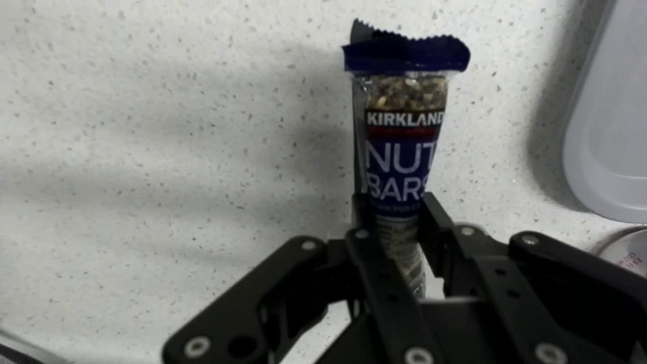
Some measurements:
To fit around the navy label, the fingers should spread 2.5 cm.
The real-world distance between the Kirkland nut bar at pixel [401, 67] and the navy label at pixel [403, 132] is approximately 2.2 cm.
